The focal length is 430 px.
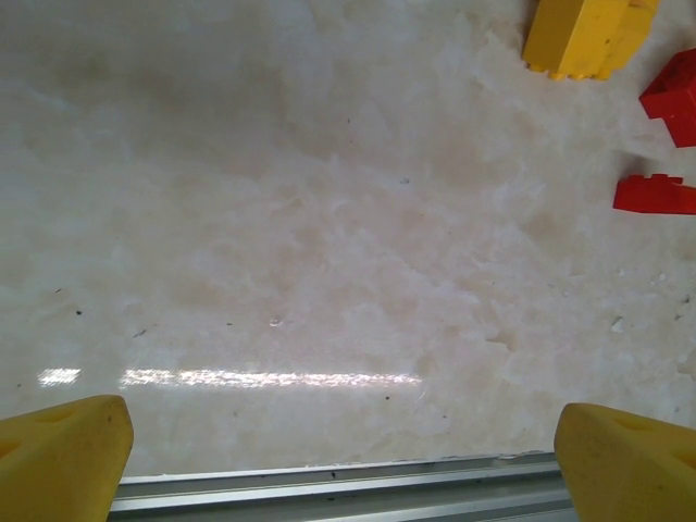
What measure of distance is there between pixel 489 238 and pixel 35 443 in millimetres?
255

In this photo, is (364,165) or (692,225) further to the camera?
(692,225)

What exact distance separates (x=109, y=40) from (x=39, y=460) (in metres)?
0.184

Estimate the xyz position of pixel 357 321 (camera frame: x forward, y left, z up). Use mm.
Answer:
(249, -10, -33)

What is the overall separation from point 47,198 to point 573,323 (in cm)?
33.3

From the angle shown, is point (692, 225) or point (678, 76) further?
point (692, 225)

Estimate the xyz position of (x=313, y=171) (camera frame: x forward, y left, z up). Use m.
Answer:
(0.227, 0.014, 0.049)

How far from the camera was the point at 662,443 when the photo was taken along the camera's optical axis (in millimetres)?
71

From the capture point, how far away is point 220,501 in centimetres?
23.6

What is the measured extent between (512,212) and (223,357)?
199 mm

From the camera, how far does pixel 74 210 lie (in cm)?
19.2

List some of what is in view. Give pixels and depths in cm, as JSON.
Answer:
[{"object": "metal rail", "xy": [327, 491], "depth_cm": 25.8}, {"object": "orange-yellow brick", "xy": [587, 33], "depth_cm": 22.9}]

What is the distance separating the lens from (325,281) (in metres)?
0.239

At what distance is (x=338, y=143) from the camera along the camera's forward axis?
0.229 metres

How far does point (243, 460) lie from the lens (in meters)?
0.238

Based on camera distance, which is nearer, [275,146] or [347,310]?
[275,146]

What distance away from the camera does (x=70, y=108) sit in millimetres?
185

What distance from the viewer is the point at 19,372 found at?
193mm
